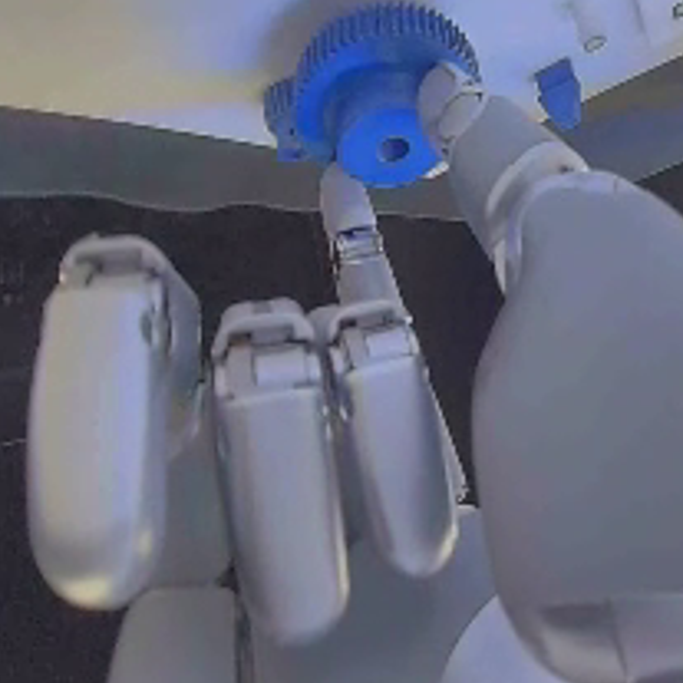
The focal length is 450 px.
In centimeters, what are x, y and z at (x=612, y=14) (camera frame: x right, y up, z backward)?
(10.6, 10.8, -13.6)

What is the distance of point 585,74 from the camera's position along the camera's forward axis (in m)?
0.185

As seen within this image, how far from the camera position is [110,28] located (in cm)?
10.8

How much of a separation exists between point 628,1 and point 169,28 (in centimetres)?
16.8

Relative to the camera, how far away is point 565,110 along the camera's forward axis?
0.569 ft

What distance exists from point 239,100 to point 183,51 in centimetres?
3.7

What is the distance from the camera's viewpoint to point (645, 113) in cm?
25.6

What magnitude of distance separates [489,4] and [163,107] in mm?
122

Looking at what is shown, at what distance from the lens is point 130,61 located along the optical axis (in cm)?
12.4

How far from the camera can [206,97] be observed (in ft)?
0.503

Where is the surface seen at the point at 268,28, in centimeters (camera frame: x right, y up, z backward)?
(-2.7, 7.6, -12.6)

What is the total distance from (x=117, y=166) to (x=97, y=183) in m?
0.018

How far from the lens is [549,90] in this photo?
6.84 inches

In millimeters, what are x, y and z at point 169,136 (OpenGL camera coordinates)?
(-75, 64, -175)

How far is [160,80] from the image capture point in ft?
0.450

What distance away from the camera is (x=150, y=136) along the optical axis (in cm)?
17.2
